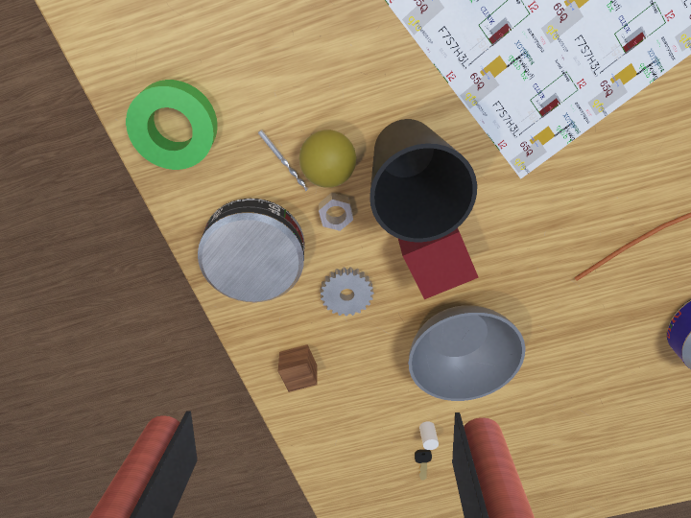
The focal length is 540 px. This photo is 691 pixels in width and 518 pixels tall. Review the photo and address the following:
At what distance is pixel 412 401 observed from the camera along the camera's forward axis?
22.54 inches

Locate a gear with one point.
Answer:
(342, 283)

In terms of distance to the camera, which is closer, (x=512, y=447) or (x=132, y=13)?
(x=132, y=13)

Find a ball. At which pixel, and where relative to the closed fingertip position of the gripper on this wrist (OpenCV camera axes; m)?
(327, 158), offset (-0.008, -0.110, 0.265)

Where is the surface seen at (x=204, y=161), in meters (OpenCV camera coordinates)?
(-0.110, -0.076, 0.423)

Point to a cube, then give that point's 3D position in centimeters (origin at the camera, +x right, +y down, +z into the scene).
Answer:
[439, 263], at (7.4, 0.3, 42.6)

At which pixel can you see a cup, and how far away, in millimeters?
(419, 183), 421 millimeters

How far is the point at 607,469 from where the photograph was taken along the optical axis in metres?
0.648

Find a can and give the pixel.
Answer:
[251, 250]

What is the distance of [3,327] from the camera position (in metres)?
1.553

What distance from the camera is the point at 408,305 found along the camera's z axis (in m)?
0.506

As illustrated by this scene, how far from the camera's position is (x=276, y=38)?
1.240ft

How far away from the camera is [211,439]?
1.839 metres

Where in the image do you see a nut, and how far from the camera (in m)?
(335,221), 0.447 m

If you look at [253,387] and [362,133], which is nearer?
[362,133]

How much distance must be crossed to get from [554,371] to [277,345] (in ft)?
0.939

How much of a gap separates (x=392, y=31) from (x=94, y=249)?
1273 mm

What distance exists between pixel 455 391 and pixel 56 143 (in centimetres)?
116.7

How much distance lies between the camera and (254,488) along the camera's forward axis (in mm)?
1987

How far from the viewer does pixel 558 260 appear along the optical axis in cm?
48.7

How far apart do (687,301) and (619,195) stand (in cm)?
15.0

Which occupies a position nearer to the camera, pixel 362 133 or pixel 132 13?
pixel 132 13

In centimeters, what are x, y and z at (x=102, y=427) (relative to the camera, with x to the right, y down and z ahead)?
(-80.5, 55.7, 178.4)
